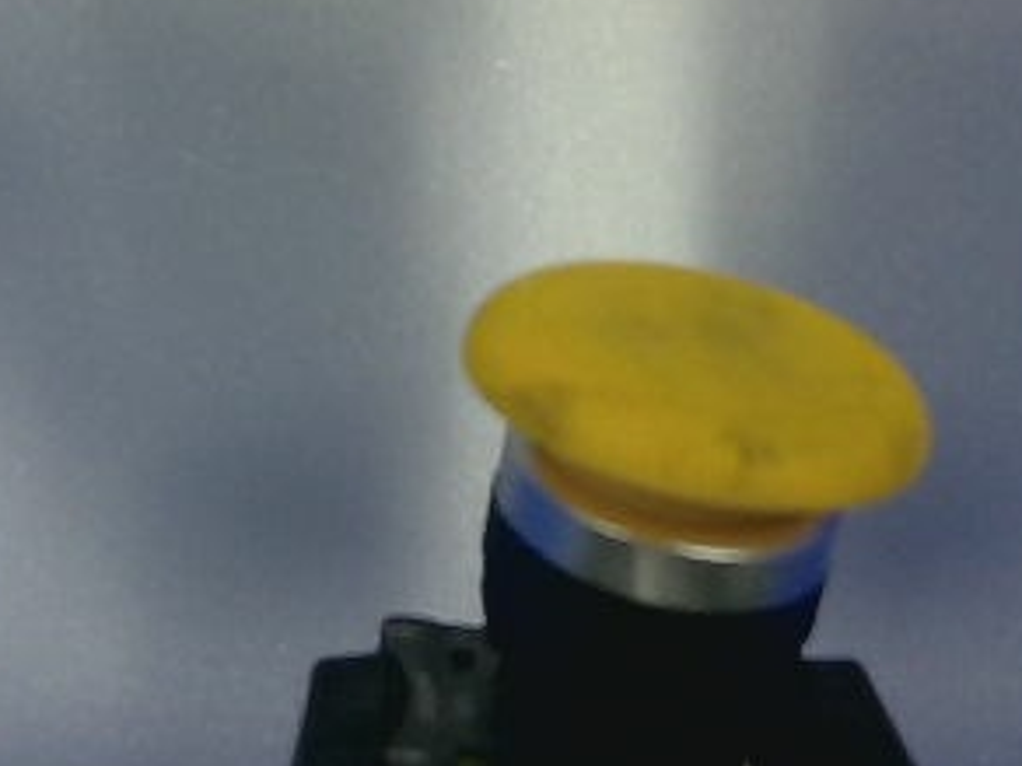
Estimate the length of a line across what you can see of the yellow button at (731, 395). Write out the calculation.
True size ~ 4.0 cm
Endpoints: (481, 395), (918, 395)
Apparent size = 918 - 481 = 437 px
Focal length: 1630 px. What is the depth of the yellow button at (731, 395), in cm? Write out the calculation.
Depth = focal length * true size / apparent size = 1630 * 4.0 / 437 = 14.9 cm
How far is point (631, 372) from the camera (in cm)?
14.7
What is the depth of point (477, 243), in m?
0.197
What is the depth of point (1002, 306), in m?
0.199
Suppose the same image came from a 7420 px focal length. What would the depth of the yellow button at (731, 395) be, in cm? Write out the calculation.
Depth = focal length * true size / apparent size = 7420 * 4.0 / 437 = 67.9 cm
